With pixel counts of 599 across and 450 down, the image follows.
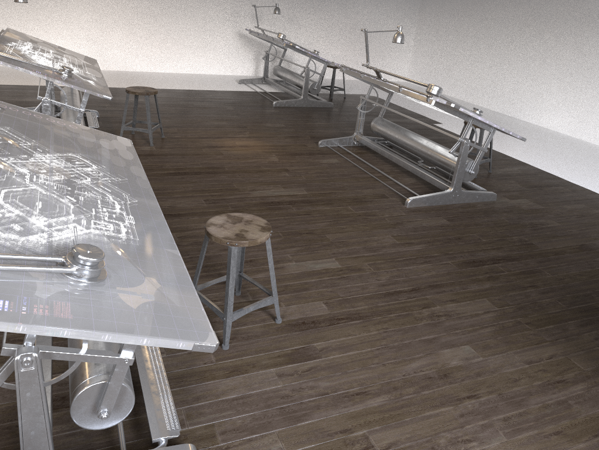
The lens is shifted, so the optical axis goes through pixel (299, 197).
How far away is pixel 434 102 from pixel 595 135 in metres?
4.57

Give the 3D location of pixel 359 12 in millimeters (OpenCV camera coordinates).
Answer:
(1200, -3701, 10364)

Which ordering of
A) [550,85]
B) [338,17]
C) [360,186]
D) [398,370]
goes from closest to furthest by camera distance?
[398,370], [360,186], [550,85], [338,17]

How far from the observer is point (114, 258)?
5.52ft

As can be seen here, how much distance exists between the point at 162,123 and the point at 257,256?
3.27m

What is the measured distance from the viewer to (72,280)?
4.80ft

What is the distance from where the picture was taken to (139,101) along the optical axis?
696 centimetres

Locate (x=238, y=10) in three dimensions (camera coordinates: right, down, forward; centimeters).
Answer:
(-110, -340, 941)

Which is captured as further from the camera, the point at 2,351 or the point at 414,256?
the point at 414,256

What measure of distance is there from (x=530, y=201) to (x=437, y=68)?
20.5 ft

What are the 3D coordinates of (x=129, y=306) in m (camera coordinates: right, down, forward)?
(-0.48, 0.31, 1.46)

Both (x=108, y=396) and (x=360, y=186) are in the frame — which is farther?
(x=360, y=186)

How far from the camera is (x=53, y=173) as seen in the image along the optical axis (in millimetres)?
2156

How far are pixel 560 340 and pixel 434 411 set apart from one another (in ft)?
3.33

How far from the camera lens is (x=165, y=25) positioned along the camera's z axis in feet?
29.6

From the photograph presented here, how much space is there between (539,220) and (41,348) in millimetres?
4025

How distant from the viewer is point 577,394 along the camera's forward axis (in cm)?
237

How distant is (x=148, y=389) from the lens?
201cm

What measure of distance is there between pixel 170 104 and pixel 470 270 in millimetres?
4879

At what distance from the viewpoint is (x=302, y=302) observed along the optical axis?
284cm

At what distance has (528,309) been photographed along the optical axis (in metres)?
3.02

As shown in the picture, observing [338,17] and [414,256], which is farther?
[338,17]

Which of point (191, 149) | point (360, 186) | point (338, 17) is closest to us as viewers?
point (360, 186)
